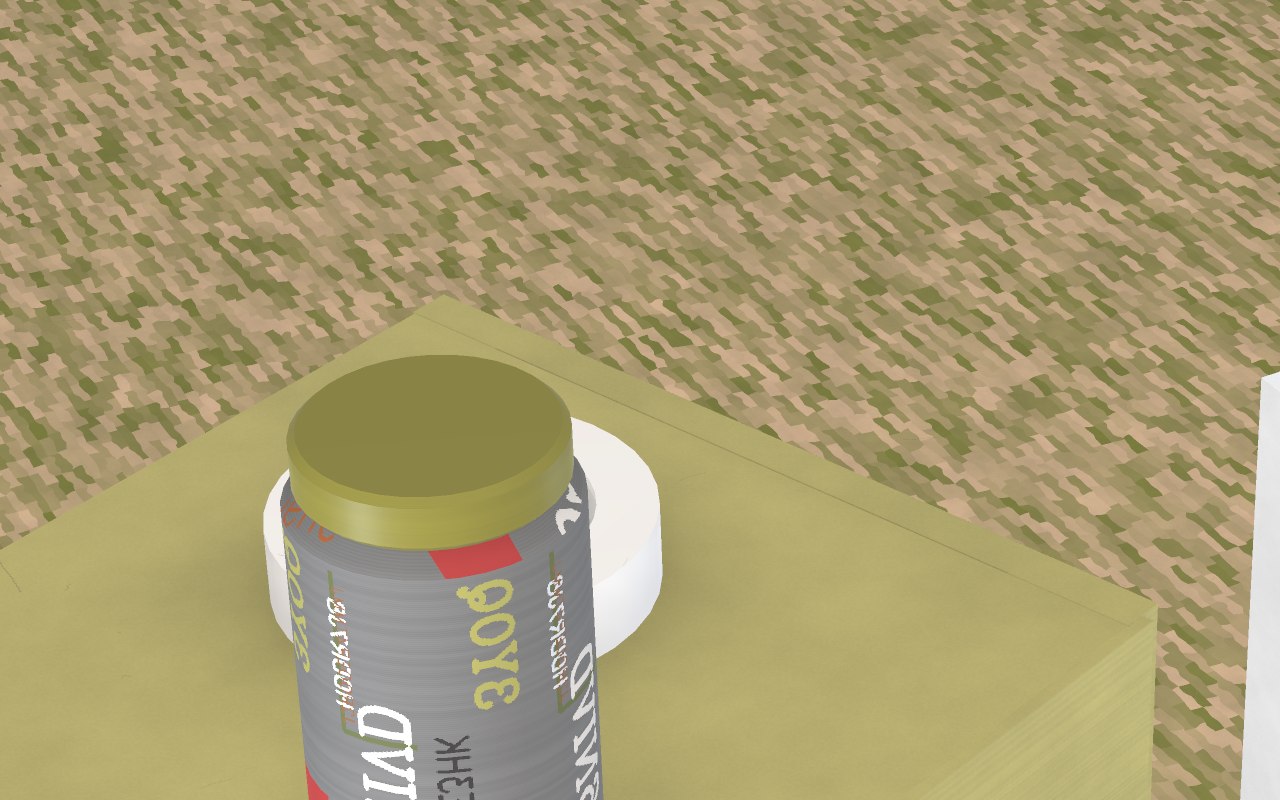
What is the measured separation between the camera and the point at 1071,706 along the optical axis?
1.12 m

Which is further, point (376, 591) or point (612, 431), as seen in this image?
point (612, 431)

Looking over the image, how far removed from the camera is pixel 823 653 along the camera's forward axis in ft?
3.72

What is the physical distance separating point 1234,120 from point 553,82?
75.3cm

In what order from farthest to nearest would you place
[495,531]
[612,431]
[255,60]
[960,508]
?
[255,60]
[960,508]
[612,431]
[495,531]

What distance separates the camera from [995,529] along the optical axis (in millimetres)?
3792

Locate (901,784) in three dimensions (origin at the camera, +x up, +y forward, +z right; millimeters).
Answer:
(-101, 1082, 69)

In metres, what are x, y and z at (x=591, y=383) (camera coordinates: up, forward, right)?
(0.005, 1.259, -0.015)

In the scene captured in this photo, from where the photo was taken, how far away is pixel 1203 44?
15.130 feet

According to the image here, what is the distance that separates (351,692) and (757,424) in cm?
298.2

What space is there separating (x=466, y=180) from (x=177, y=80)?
42.1 centimetres

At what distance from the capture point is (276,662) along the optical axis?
1.14 m

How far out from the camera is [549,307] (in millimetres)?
4167

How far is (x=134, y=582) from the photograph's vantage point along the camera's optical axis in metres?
1.18

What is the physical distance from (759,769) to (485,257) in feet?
10.45

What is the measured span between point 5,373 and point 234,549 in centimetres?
295.2

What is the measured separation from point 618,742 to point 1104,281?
3.11m

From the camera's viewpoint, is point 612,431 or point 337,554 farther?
point 612,431

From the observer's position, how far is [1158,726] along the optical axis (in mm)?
3524

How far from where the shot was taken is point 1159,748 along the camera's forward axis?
11.475ft

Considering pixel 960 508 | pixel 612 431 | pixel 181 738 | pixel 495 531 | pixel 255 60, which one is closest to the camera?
pixel 495 531

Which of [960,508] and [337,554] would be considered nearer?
[337,554]

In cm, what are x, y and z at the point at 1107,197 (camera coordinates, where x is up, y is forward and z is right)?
(21.2, 432.0, 49.0)
